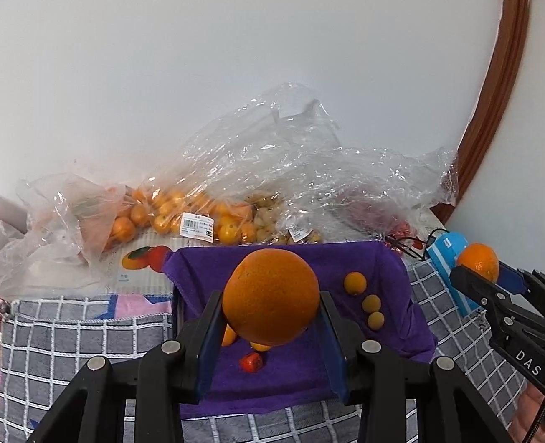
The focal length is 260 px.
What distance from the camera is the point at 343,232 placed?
42.0 centimetres

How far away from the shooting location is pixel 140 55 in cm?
27.5

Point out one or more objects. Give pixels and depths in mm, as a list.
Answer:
- grey checked cloth (66,335): 227 mm

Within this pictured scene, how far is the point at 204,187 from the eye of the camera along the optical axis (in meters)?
0.369

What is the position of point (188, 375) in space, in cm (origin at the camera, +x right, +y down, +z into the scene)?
(-2.6, 4.7, 6.6)

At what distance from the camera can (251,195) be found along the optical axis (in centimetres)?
40.7

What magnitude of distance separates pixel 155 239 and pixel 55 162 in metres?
0.249

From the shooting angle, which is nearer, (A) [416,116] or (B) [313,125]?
(B) [313,125]

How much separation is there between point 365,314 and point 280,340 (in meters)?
0.280

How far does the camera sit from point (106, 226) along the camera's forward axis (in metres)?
0.298

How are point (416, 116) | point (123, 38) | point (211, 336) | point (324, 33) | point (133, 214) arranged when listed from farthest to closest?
point (416, 116)
point (133, 214)
point (324, 33)
point (123, 38)
point (211, 336)

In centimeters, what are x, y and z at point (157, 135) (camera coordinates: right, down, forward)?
(-18.3, -13.9, 36.9)

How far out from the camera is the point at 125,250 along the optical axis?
34.8cm

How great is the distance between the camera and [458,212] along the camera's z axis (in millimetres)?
594

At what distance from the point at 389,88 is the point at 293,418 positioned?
534mm

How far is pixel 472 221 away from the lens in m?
0.545

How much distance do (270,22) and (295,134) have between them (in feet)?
0.602

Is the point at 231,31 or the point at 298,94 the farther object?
the point at 298,94
